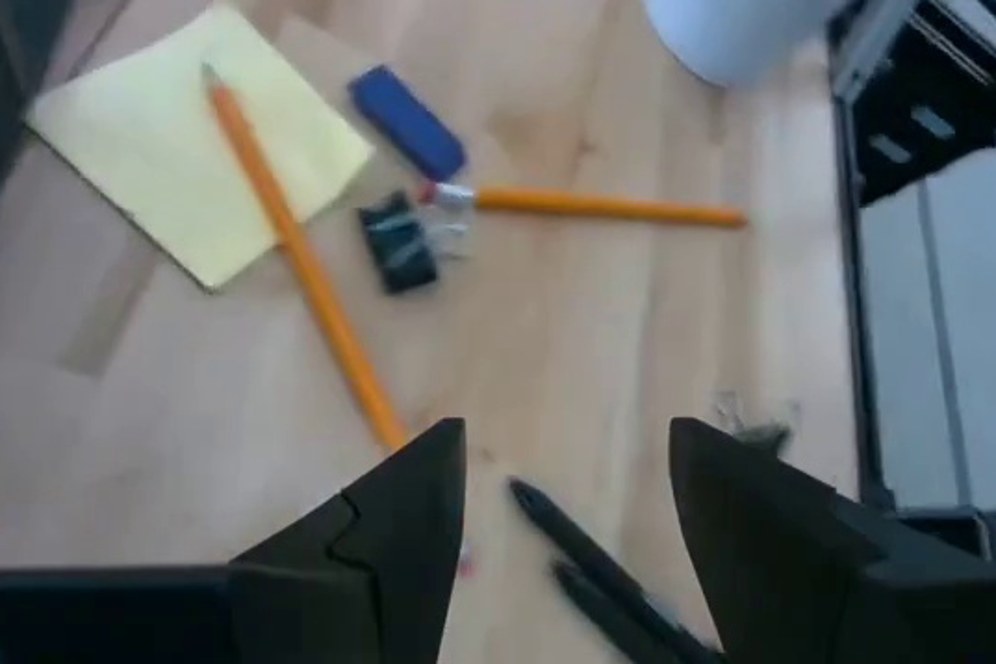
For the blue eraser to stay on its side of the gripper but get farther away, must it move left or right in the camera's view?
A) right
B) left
B) left
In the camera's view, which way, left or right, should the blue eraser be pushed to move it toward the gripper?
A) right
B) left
A) right
